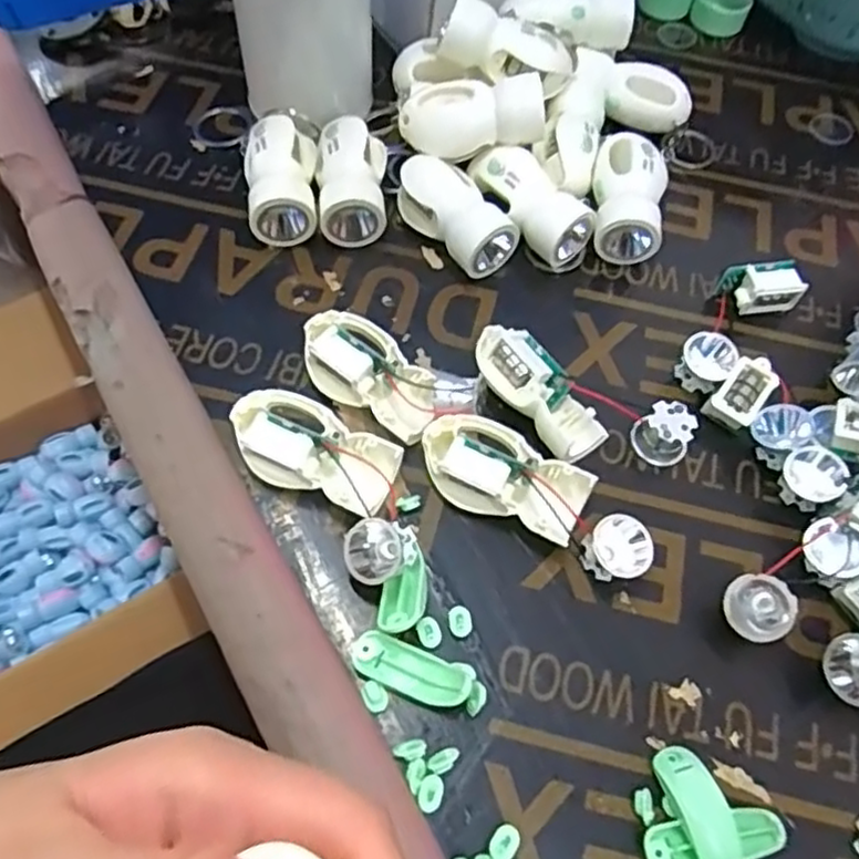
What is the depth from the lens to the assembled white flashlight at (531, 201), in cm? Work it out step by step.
Opposite edges: (474, 157), (579, 263)
Actual size across the line of sight ≈ 6.9 cm
Apparent size = √((579 − 474)² + (263 − 157)²) = 149 px
Focal length ≈ 740 px
Depth = focal length × actual size ÷ apparent size = 740 × 6.9 ÷ 149 = 34.3 cm
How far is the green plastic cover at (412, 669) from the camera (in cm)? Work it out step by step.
Opposite edges: (351, 645), (468, 696)
Actual size across the line of sight ≈ 4.4 cm
Apparent size = √((468 − 351)² + (696 − 645)²) = 128 px
Depth = focal length × actual size ÷ apparent size = 740 × 4.4 ÷ 128 = 25.4 cm
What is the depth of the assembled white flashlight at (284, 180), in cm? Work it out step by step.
Opposite edges: (280, 113), (280, 247)
Actual size across the line of sight ≈ 6.3 cm
Apparent size = 247 − 113 = 134 px
Depth = focal length × actual size ÷ apparent size = 740 × 6.3 ÷ 134 = 34.8 cm
